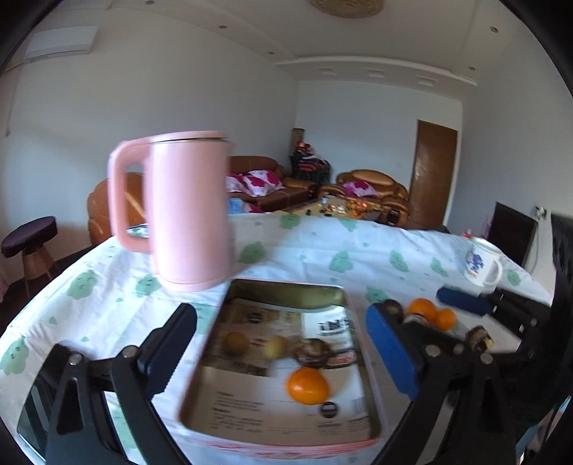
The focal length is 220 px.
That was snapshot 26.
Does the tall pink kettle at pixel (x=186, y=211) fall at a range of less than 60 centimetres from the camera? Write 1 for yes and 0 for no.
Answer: 1
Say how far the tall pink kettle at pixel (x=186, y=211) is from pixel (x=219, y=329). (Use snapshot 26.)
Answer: My estimate is 15.7 centimetres.
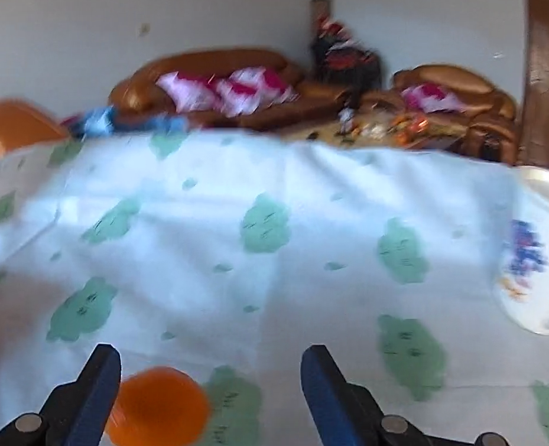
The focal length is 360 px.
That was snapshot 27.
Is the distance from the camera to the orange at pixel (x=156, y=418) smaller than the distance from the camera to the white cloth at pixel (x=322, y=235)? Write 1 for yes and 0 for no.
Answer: 1
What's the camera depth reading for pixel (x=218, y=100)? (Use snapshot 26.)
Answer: It's roughly 253.2 centimetres from the lens.
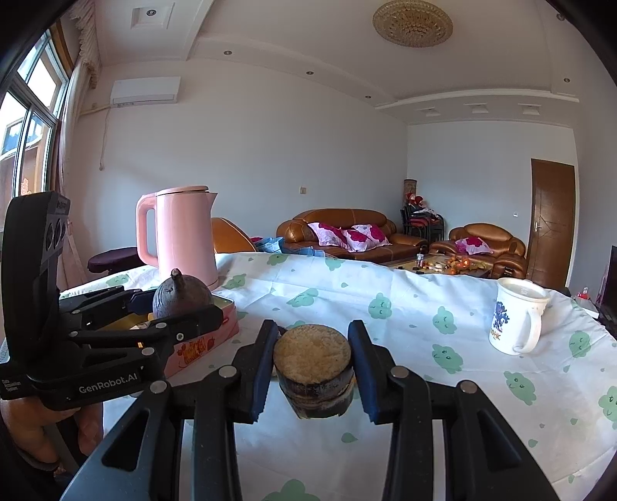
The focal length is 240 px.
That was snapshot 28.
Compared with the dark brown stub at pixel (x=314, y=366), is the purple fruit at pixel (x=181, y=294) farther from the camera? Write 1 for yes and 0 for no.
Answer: 1
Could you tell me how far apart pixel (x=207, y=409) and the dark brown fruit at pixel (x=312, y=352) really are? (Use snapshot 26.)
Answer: Straight line: 11.7 centimetres.
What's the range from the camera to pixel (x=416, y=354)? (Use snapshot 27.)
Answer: Somewhere near 19.7 centimetres.
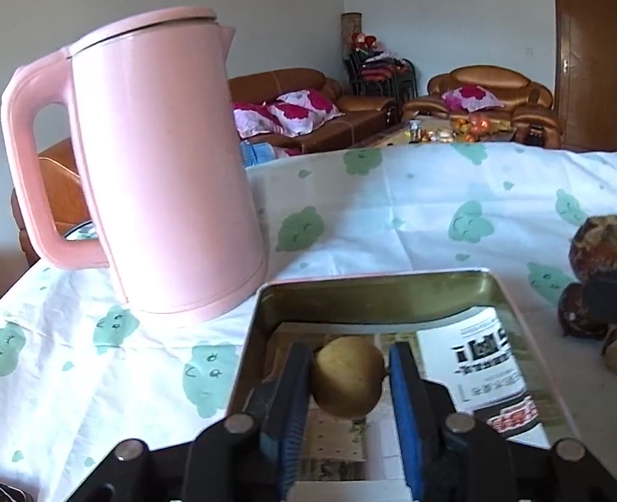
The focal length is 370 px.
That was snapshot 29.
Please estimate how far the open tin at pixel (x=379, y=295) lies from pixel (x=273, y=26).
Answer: Approximately 367.4 centimetres.
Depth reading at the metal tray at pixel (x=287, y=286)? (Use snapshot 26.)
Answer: 27.7 centimetres or so.
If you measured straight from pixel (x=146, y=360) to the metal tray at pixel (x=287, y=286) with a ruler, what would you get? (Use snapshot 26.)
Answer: Approximately 22.2 centimetres.
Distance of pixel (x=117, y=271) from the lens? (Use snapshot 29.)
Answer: About 26.7 centimetres.
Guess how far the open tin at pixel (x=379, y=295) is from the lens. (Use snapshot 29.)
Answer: Somewhere near 23.2 centimetres.
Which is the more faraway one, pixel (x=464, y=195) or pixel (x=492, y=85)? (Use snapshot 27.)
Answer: Pixel (x=492, y=85) is farther.
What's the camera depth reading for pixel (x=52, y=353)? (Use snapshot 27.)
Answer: Its depth is about 18.3 centimetres.
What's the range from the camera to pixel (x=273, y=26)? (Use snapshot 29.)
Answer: 311.9 centimetres from the camera.
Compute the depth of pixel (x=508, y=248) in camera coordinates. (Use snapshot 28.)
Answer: Looks like 256.1 centimetres.
